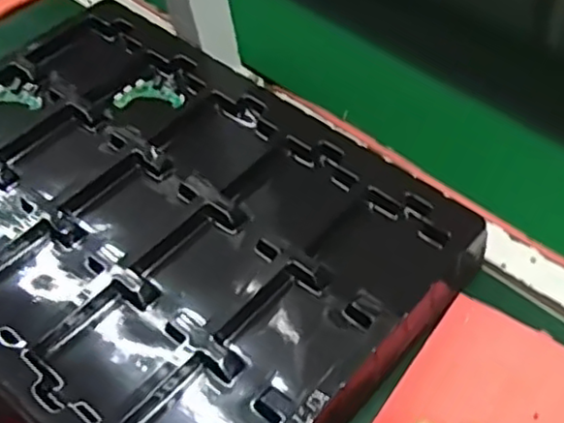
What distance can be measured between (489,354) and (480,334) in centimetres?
1.7

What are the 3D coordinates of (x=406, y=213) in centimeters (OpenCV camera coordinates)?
(9.6, 0.2, 50.5)

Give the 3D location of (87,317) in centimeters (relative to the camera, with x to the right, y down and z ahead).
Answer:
(-13.5, 7.5, 48.5)

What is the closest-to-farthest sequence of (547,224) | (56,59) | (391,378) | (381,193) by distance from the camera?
(391,378), (381,193), (56,59), (547,224)

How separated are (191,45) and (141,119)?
0.297 ft

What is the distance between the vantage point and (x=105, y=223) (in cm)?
54.6

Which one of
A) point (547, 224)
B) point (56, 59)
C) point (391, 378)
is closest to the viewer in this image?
point (391, 378)

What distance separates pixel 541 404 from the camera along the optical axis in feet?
1.408

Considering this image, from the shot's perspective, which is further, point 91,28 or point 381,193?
point 91,28

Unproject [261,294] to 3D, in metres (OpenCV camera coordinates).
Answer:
(-0.014, 0.059, 0.475)

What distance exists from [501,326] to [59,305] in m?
0.315

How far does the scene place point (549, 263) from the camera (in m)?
0.505

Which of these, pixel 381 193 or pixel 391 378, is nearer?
pixel 391 378

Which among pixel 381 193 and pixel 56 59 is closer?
pixel 381 193

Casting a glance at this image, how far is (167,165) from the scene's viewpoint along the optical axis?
57.2 cm

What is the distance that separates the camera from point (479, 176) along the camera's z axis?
4.403 feet

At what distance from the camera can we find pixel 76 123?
2.010 ft

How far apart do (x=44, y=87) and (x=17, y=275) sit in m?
0.201

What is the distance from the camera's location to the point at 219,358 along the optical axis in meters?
0.439

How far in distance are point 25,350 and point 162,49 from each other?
12.74 inches

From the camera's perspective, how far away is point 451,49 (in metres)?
1.352

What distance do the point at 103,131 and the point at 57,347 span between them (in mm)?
212

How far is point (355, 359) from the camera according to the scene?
426 mm
